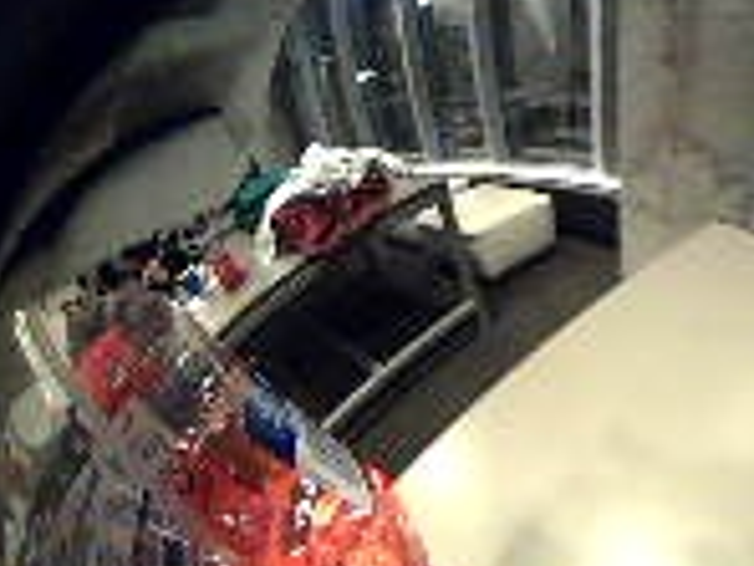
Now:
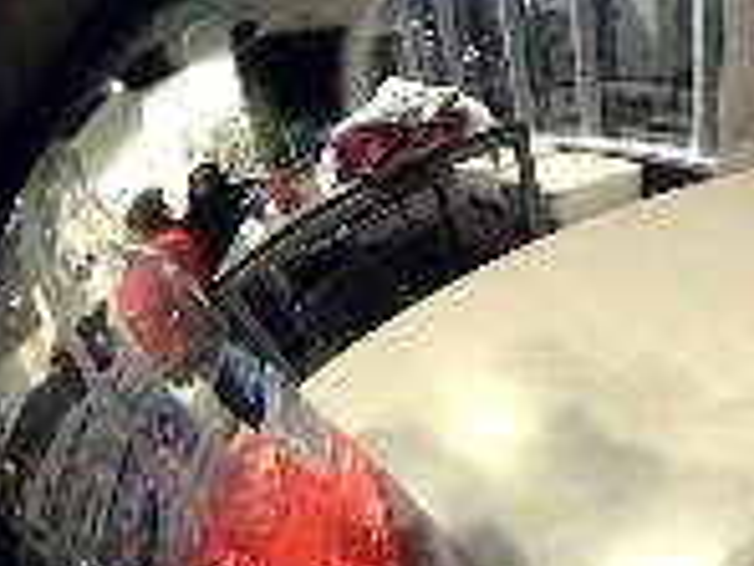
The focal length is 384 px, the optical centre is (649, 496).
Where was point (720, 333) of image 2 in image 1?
[640, 435]
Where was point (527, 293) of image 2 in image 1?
[527, 417]
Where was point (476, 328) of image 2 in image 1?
[506, 446]
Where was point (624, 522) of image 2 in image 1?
[612, 540]
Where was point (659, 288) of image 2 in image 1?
[603, 406]
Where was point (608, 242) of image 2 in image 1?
[565, 367]
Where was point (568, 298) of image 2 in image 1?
[553, 420]
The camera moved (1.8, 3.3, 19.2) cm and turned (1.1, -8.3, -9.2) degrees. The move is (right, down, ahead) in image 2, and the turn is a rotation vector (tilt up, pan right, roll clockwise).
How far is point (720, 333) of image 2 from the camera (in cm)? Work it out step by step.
Match in image 1: (640, 435)
Lens distortion: too large to triangulate
Depth by eye ≈ 18.5 cm
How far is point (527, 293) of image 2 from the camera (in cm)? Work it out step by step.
Match in image 1: (527, 417)
Lens distortion: too large to triangulate
Depth by eye ≈ 21.1 cm
